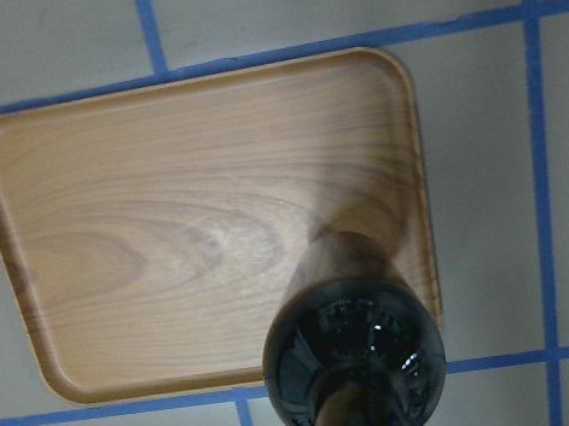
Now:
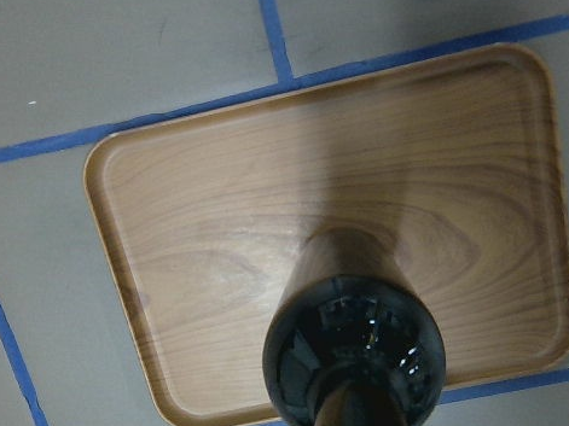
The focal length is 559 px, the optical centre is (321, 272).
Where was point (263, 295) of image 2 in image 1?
[143, 277]
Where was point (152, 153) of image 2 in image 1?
[35, 137]
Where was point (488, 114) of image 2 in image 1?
[354, 115]
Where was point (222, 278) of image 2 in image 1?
[104, 259]
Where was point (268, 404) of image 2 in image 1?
[152, 383]
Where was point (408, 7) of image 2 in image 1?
[277, 8]
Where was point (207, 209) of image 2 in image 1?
[88, 193]
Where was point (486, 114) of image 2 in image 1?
[352, 114]
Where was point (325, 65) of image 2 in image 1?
[198, 60]
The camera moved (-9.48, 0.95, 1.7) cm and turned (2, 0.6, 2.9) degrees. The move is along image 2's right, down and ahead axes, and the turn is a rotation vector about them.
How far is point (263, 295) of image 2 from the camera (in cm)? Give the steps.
In image 1: (143, 277)
Lens distortion: small
Corrected for the turn = (143, 277) rotated by (-2, -0.6, -2.9) degrees = (137, 306)
Parallax in x = 137 - 263 = -126 px
Pixels from centre = 137 - 321 = -184 px
Depth = (focal length × move right - pixels from centre × move ahead) / parallax = (559 × (-9.48) - (-184) × 1.7) / (-126) = (-5299.32 - (-312.8)) / (-126) = -4986.52 / (-126) = 39.6 cm
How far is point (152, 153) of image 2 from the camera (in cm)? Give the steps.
In image 1: (35, 137)
Lens distortion: small
Corrected for the turn = (35, 137) rotated by (-2, -0.6, -2.9) degrees = (24, 172)
Parallax in x = 24 - 152 = -128 px
Pixels from centre = 24 - 321 = -297 px
Depth = (focal length × move right - pixels from centre × move ahead) / parallax = (559 × (-9.48) - (-297) × 1.7) / (-128) = (-5299.32 - (-504.9)) / (-128) = -4794.42 / (-128) = 37.5 cm
